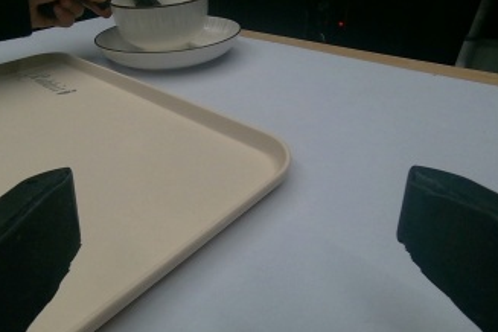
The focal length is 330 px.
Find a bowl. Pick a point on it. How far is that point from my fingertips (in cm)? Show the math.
Where the fingertips would meet: pixel (232, 174), depth ≈ 11.2 cm
Bowl: pixel (159, 28), depth ≈ 36.7 cm
Forward = object depth - fingertip depth = 36.7 - 11.2 = 25.5 cm
Right of the fingertips ≈ -6.2 cm
Down from the fingertips ≈ -14.8 cm
Straight-line distance = √(forward² + right² + down²) = √(25.5² + (-6.2)² + (-14.8)²) = 30.1 cm
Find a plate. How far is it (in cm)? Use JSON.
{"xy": [226, 28], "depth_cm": 41.6}
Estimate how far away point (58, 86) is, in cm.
35.2
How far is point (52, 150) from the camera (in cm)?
24.6
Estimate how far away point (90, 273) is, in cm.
15.5
